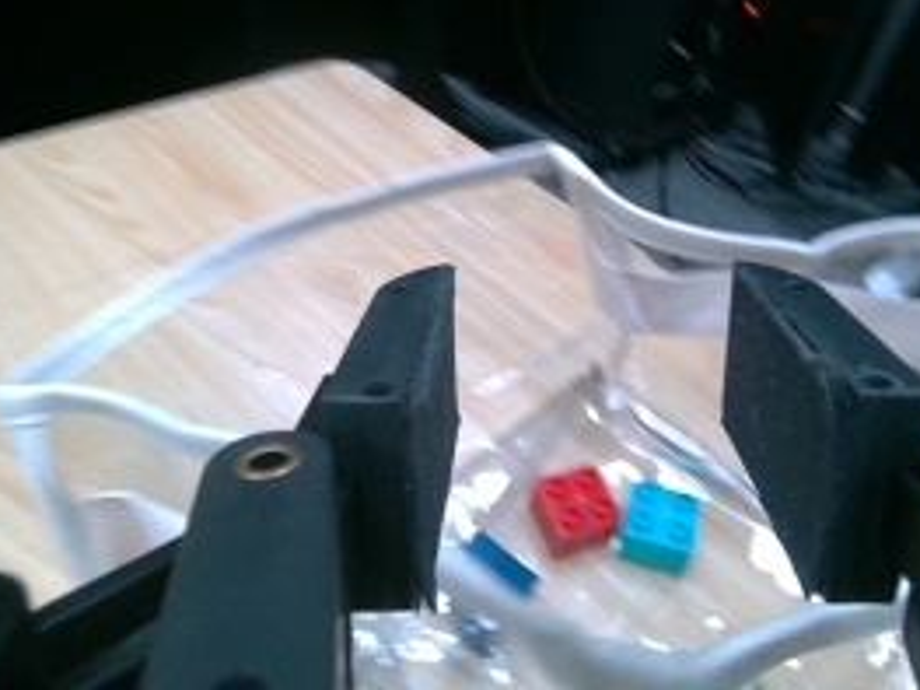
For the turquoise brick at (x=662, y=527), the width is 33 millimeters.
The red brick at (x=578, y=513) has a width of 36 millimeters.
In camera coordinates, the turquoise brick at (x=662, y=527) has a depth of 334 millimeters.
